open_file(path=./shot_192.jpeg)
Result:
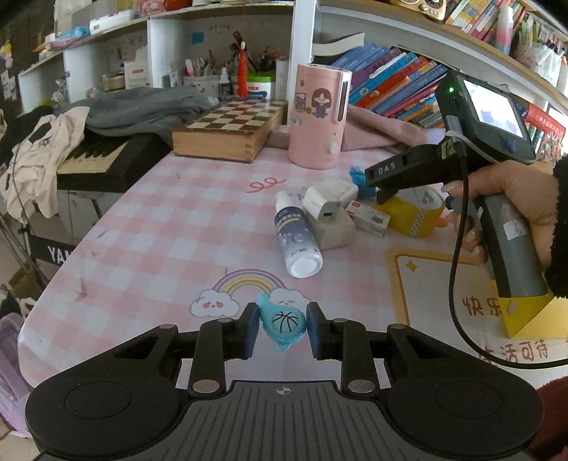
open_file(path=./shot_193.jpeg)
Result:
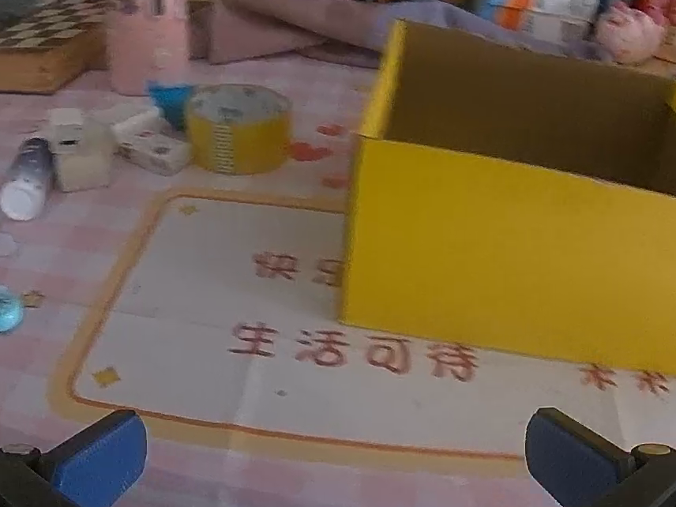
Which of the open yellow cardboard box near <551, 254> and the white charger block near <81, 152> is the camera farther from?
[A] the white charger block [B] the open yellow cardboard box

[A] the white charger block

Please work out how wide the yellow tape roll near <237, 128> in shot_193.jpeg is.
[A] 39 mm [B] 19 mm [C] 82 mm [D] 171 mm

[C] 82 mm

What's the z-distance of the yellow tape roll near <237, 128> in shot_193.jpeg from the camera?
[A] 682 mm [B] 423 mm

[B] 423 mm

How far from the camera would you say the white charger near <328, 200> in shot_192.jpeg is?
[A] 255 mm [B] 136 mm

[A] 255 mm

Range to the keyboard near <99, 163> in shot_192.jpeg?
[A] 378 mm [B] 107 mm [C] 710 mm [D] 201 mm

[A] 378 mm

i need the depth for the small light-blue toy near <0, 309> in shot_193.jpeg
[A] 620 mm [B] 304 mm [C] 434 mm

[B] 304 mm

